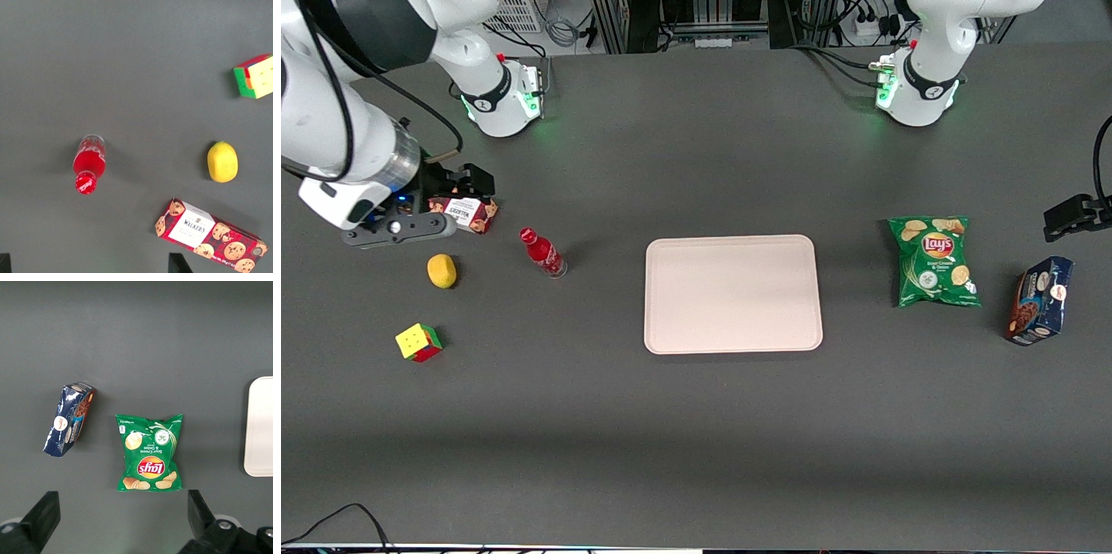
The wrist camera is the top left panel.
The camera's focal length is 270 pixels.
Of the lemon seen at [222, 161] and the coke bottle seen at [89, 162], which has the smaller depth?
The coke bottle

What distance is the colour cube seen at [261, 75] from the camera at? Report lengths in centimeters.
44.0 centimeters

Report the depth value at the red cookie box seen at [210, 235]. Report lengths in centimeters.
56.5 centimeters

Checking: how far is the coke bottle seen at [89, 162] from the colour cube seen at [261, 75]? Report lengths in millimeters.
320 millimeters

